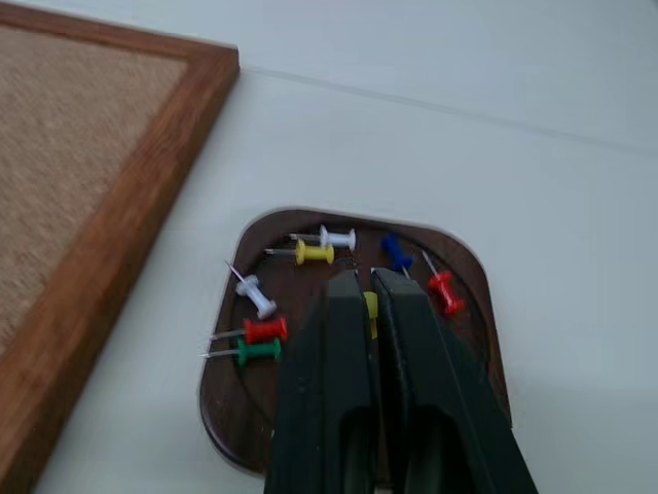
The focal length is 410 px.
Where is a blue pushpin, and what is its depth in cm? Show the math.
Location: (392, 247)
Edge pixels: (384, 238), (407, 270)
Size in the image = sqrt((407 - 384)^2 + (270 - 238)^2) = 39 px
Real size ≈ 1.6 cm
Depth = focal length * real size / size in the image = 410 * 1.6 / 39 = 16.8 cm
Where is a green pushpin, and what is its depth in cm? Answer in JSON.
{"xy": [263, 350], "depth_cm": 13.2}
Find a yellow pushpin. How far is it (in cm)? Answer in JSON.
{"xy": [304, 252], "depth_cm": 15.7}
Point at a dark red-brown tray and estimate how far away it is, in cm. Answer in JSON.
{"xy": [236, 396], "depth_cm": 12.3}
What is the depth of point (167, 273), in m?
0.150
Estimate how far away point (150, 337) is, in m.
0.134
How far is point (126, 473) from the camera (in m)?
0.109
